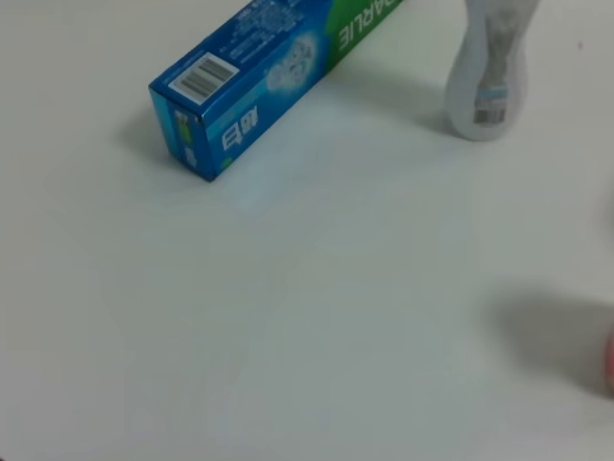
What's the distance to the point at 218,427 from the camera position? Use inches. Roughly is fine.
14 inches
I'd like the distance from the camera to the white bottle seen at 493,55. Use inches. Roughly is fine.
17 inches
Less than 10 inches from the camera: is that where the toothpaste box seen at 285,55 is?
no
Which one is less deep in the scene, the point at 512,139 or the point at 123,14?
the point at 512,139
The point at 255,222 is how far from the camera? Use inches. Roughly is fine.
17 inches
